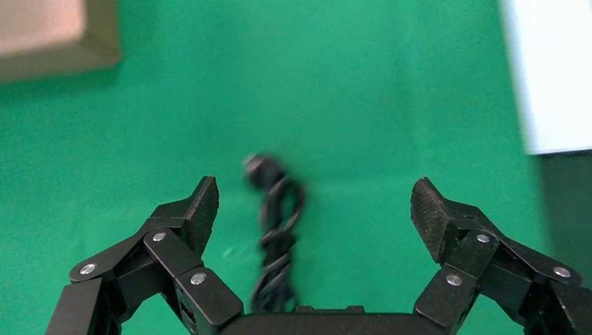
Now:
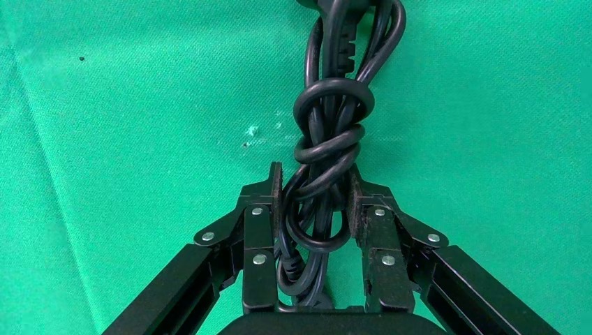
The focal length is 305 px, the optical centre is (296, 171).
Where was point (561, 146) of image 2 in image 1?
[415, 268]
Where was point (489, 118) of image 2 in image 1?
[373, 252]
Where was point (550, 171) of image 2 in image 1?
[412, 282]
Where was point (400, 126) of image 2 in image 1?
[326, 257]
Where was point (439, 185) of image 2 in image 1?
[352, 293]
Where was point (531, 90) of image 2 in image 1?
[393, 237]
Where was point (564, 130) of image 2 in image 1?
[414, 259]
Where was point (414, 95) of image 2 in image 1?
[332, 240]
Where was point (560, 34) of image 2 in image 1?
[400, 210]
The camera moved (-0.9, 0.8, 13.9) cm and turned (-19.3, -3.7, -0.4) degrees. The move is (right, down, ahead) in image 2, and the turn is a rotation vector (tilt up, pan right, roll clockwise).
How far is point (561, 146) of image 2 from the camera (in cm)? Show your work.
Same point in image 1: (415, 268)
Lens distortion: small
Without the rotation = (415, 268) rotated by (19.3, 3.7, 0.4) degrees = (432, 164)
Disparity in x = 432 - 561 = -129 px
Pixels from centre = 432 - 296 = 136 px
Depth = (focal length * move right - pixels from centre * move ahead) / disparity = (305 * (-0.9) - 136 * 13.9) / (-129) = (-274.5 - 1890.4) / (-129) = -2164.9 / (-129) = 16.8 cm
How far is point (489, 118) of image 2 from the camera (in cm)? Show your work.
Same point in image 1: (373, 252)
Lens distortion: small
Without the rotation = (373, 252) rotated by (19.3, 3.7, 0.4) degrees = (392, 148)
Disparity in x = 392 - 489 = -97 px
Pixels from centre = 392 - 296 = 96 px
Depth = (focal length * move right - pixels from centre * move ahead) / disparity = (305 * (-0.9) - 96 * 13.9) / (-97) = (-274.5 - 1334.4) / (-97) = -1608.9 / (-97) = 16.6 cm
